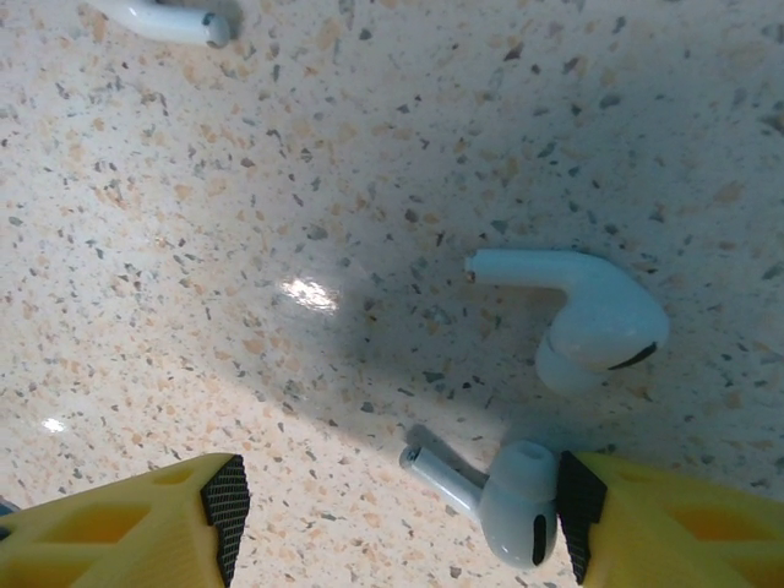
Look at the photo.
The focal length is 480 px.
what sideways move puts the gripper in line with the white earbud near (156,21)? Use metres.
left: 0.047m

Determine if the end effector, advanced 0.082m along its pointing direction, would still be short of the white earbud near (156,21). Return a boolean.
false

